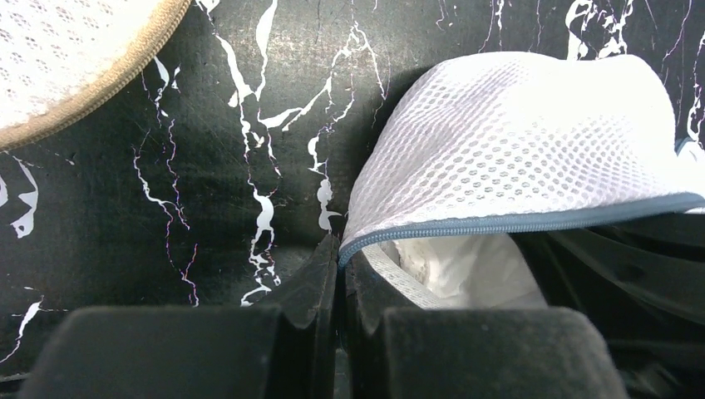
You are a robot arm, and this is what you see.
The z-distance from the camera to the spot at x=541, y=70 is 127 millimetres.
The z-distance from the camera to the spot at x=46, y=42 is 83 millimetres.
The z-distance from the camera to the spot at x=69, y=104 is 88 millimetres.
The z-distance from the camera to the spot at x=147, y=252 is 177 millimetres.
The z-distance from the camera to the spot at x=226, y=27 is 165 millimetres.
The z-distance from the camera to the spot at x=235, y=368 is 30 millimetres.
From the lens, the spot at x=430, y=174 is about 114 millimetres away.
